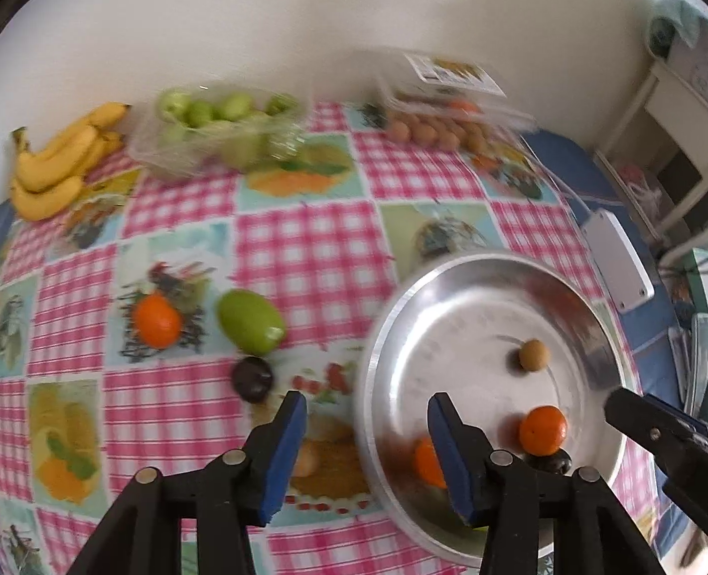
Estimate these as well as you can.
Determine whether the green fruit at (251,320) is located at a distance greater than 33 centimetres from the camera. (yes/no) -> no
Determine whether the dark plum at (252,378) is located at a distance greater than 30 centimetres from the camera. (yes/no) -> no
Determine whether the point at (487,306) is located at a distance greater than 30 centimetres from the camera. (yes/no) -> no
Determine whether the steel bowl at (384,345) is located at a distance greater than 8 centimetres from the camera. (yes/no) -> yes
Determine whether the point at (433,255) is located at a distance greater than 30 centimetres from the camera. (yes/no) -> no
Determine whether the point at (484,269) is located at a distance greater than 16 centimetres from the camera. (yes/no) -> yes
